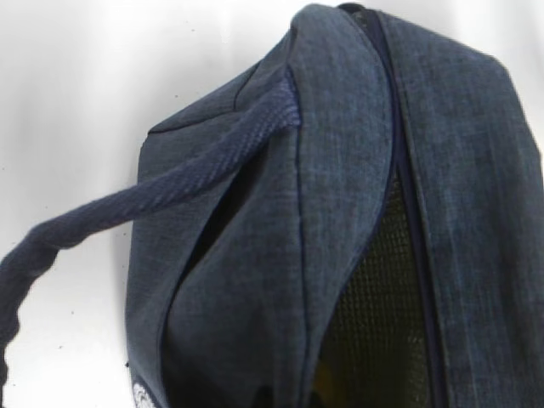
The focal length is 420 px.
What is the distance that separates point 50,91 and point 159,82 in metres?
0.067

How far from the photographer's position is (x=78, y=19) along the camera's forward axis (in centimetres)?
27.4

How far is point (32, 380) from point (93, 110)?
0.564 feet

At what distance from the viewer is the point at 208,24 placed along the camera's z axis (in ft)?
0.993

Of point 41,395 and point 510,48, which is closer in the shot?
point 41,395

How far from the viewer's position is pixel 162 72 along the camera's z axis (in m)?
0.289

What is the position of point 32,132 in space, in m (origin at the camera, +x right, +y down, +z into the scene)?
(-0.151, -0.038, 0.263)

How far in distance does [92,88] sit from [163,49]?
0.180 ft

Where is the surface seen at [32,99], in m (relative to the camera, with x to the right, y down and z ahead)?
(-0.151, -0.058, 0.263)

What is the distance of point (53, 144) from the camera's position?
0.266 meters

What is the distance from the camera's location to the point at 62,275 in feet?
0.866

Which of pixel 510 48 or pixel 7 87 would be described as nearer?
pixel 7 87

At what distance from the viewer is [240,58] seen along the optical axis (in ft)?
1.011

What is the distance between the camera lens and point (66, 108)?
0.884 ft

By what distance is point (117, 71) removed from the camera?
28.0cm

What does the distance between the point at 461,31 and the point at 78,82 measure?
0.320 m

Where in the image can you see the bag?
[341,170]
